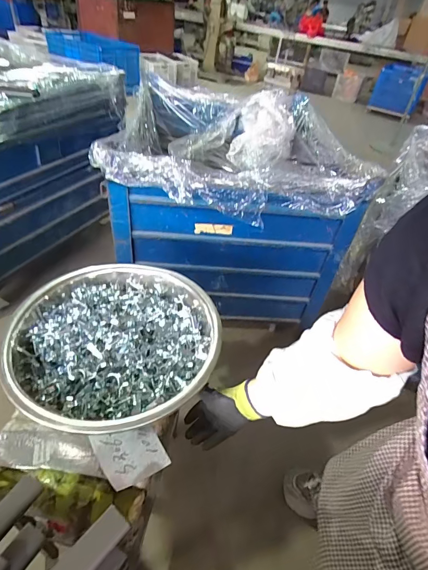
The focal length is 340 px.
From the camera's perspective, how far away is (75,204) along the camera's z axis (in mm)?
1692

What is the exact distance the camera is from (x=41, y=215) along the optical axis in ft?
4.929

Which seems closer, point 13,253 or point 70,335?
point 70,335

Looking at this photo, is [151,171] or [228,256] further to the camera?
[228,256]

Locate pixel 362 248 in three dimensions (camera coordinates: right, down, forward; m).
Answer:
(0.630, -0.154, 1.430)

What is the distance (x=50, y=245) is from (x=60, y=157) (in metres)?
0.418

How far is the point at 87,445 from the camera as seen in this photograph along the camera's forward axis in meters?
0.561

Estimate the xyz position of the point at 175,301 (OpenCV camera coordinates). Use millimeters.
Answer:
(-85, 36, 748)

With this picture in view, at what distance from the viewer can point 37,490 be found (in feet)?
1.253

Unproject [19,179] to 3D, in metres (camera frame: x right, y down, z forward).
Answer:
(-0.767, -0.416, 1.327)

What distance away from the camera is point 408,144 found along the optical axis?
4.836 ft

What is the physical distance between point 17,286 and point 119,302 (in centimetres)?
110.2

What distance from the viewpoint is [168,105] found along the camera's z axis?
1771 mm

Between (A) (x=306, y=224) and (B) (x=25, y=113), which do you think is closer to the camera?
(A) (x=306, y=224)

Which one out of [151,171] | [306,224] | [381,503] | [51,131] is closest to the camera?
[381,503]

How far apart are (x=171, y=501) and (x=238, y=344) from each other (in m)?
0.689

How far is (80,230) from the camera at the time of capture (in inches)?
71.52

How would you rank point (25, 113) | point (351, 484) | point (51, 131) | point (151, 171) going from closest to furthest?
point (351, 484), point (151, 171), point (25, 113), point (51, 131)

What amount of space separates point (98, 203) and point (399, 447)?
5.734 ft

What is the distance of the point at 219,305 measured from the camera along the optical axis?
135.3cm

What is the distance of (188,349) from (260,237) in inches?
23.52

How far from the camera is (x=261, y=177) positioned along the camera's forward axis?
3.505 ft

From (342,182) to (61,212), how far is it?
1.271m
